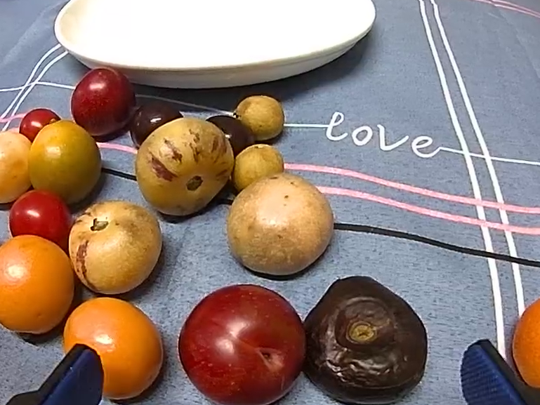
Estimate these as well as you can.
Question: If a card slides sideways across the lens and the red plum is still visible after the dark wrinkled passion fruit seen at 365,340 is hidden, which side did the card come from, left or right?
A) right
B) left
Answer: A

Question: A mislabeled point sits on the red plum although it was supposed to mark the dark wrinkled passion fruit seen at 365,340. Is the mistake an offset to the left or right?
A) left
B) right
Answer: A

